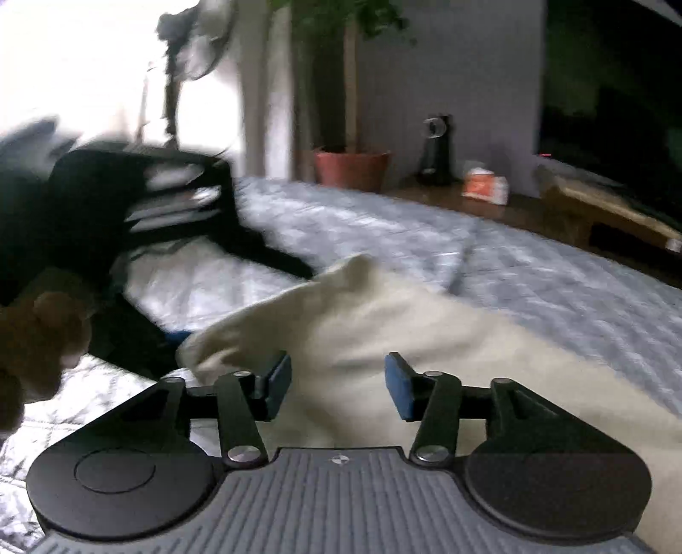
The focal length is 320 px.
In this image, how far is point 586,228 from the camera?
655 millimetres

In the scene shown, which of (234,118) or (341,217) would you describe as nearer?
(341,217)

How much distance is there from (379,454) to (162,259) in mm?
331

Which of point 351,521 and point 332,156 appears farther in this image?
point 332,156

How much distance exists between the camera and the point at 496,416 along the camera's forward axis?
7.0 centimetres

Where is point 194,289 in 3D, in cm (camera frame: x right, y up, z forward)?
(-13.4, 0.0, 26.6)

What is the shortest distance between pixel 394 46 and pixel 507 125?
1.532ft

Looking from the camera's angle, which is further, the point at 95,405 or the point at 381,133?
the point at 381,133

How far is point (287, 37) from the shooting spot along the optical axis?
0.804 metres

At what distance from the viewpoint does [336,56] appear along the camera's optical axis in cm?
87.4

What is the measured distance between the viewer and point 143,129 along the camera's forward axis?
112.5cm

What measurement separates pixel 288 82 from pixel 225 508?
1.138 metres

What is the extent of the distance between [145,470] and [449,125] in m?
1.086

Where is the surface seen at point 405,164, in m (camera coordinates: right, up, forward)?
(0.226, 0.444, 1.049)

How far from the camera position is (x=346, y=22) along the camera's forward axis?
0.699 metres

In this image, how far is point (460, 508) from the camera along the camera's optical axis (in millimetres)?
40

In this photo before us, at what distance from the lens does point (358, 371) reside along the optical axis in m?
0.182

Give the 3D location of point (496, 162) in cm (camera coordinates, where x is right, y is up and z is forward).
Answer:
(52.0, 42.6, 91.5)

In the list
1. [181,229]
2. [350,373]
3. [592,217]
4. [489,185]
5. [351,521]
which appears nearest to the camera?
[351,521]

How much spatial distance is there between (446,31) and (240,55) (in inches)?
27.33

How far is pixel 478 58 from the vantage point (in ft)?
2.468

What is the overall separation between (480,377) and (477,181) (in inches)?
34.52

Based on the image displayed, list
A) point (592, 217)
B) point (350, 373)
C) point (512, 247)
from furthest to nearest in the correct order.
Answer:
point (592, 217) > point (512, 247) > point (350, 373)
